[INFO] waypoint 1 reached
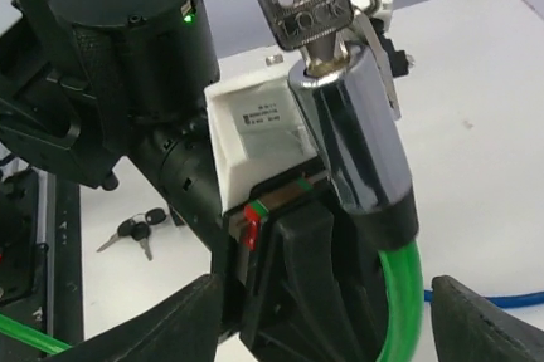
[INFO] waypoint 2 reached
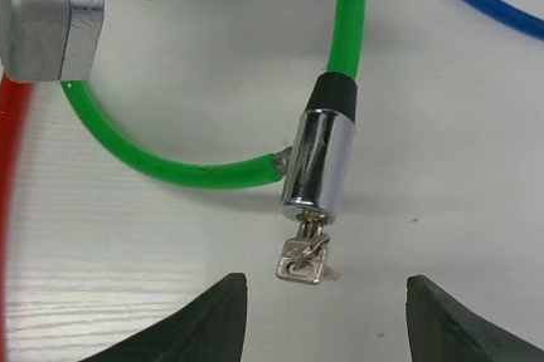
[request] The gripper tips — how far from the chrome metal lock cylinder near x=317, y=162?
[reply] 48 millimeters
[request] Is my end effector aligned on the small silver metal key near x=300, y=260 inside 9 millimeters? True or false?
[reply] false
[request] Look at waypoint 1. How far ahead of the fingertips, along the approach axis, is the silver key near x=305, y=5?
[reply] 33 millimeters
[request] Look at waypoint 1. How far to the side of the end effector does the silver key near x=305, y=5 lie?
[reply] left 5 millimeters
